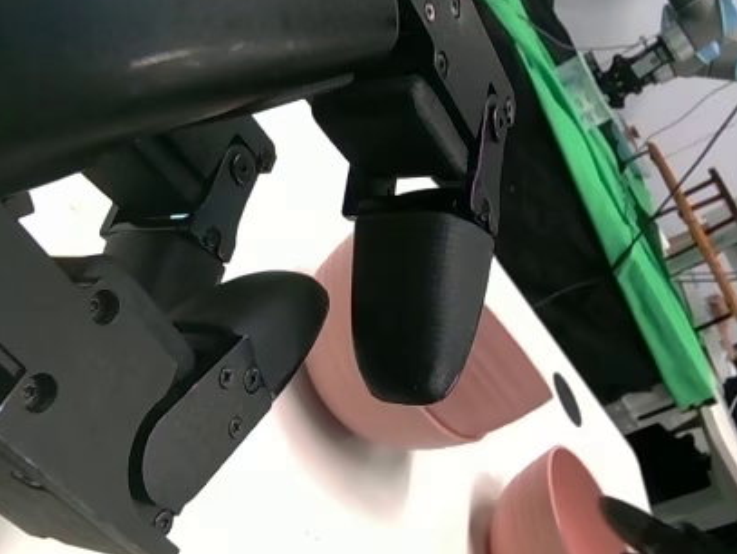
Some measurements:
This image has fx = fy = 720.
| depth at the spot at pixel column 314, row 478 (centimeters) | 31.6 |
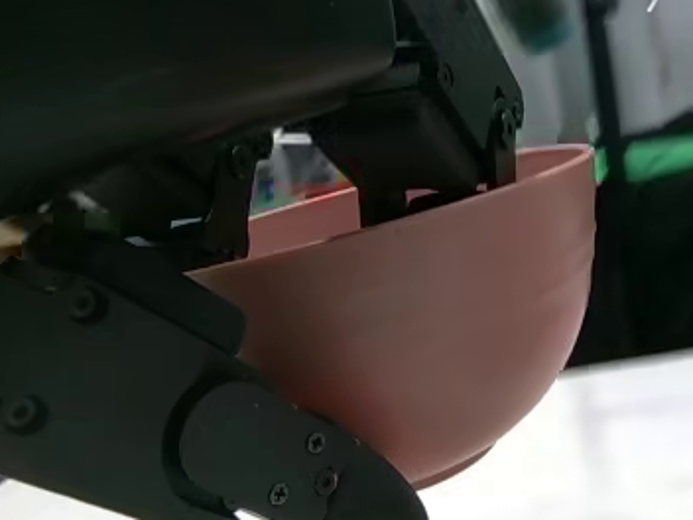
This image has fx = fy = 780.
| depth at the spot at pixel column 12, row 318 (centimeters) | 8.5 |
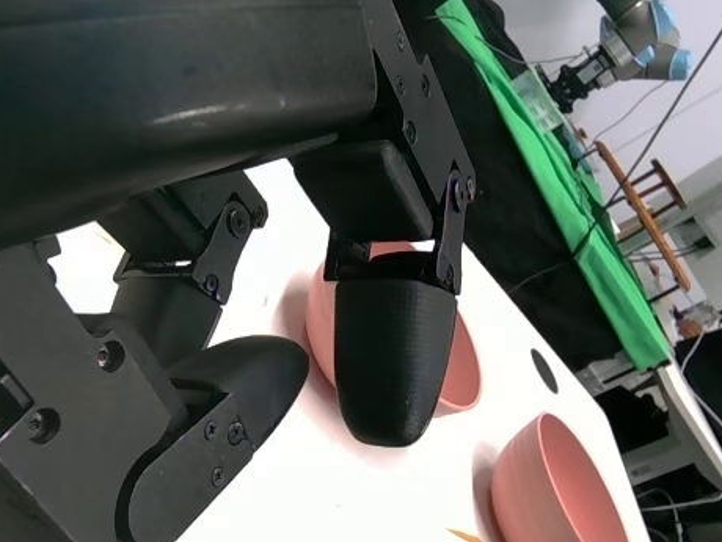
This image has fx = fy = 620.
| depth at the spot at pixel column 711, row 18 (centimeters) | 203.0 |
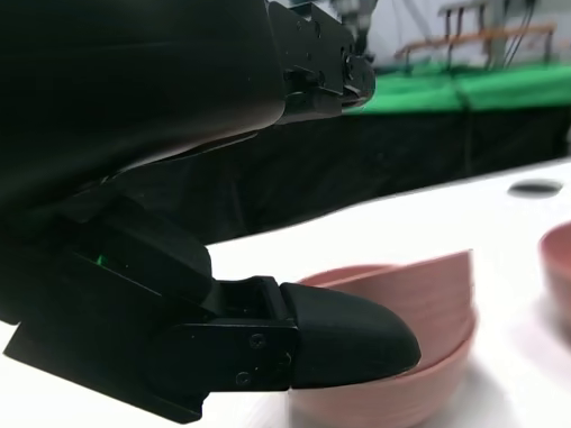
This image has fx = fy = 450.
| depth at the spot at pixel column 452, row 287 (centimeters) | 19.8 |
